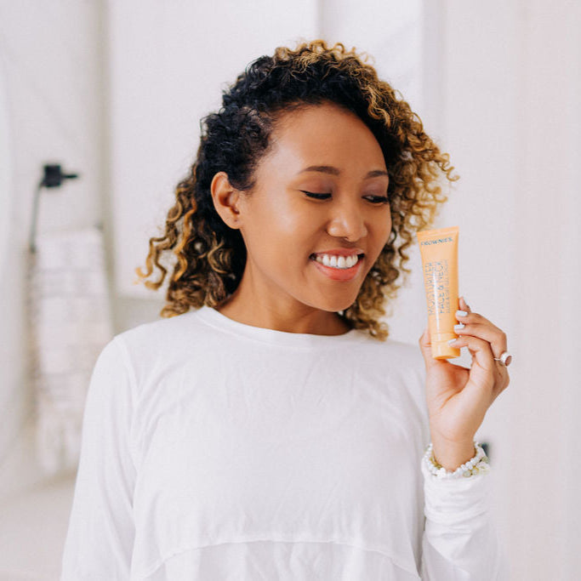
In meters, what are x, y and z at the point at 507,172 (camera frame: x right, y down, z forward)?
(0.36, -0.20, 1.07)

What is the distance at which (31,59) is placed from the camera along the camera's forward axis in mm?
1044

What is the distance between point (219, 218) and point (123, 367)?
21 cm

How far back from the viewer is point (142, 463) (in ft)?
2.18

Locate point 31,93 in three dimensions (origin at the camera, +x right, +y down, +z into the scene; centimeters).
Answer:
(-42, -32, 105)

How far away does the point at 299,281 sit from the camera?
24.6 inches

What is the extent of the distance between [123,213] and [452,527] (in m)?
0.80

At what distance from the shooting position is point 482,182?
1.06 metres

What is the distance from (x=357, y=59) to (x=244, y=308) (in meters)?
0.29

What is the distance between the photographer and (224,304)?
0.76m

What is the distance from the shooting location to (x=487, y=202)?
3.50 feet

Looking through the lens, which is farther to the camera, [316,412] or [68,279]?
[68,279]

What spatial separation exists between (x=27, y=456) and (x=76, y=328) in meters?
0.23

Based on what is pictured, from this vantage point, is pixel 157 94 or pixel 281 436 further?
pixel 157 94

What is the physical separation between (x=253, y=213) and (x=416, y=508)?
1.10ft

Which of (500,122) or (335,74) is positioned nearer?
(335,74)

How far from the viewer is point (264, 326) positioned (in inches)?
27.7

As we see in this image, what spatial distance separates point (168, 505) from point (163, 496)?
0.01 m

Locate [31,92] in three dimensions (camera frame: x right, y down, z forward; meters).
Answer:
(-0.42, -0.32, 1.05)

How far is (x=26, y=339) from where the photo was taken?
107cm

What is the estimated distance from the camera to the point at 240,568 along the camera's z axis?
0.61 meters
